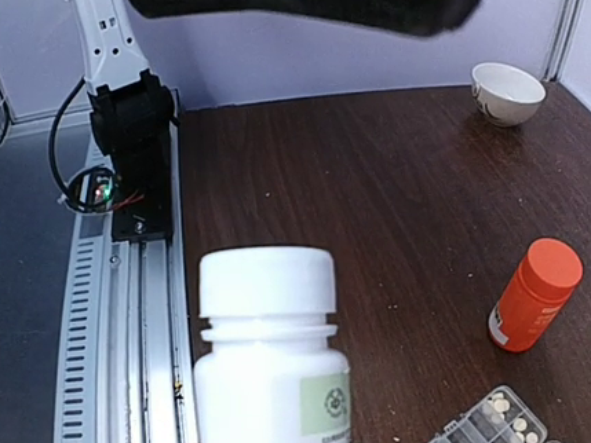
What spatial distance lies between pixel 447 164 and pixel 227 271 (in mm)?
559

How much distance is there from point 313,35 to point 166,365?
1.700 ft

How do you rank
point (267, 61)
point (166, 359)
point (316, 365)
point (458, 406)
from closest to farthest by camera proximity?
point (316, 365) < point (458, 406) < point (166, 359) < point (267, 61)

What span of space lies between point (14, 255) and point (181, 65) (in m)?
0.364

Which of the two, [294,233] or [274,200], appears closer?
[294,233]

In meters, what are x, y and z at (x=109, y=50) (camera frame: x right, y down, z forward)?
(-0.179, -0.167, 0.408)

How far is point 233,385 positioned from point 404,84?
0.773 meters

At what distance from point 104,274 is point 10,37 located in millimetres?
412

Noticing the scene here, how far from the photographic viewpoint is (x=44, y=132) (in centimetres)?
63.5

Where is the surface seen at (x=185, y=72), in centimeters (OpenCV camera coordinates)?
(-16.4, -22.5, 66.5)

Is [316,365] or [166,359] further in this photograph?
[166,359]

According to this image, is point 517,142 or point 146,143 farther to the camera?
point 517,142

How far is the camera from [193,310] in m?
0.434

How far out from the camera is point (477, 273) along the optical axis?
0.468 meters

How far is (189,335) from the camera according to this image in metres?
0.415

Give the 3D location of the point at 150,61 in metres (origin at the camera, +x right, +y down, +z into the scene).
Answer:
(-0.211, -0.236, 0.637)

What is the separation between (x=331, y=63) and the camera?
0.713 meters

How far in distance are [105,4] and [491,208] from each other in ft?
1.581

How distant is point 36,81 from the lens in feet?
2.062

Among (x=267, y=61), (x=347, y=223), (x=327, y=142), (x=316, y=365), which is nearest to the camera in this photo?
(x=316, y=365)

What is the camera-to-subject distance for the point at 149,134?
0.466m

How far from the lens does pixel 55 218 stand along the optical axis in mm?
512

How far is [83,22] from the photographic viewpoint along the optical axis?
0.384 meters
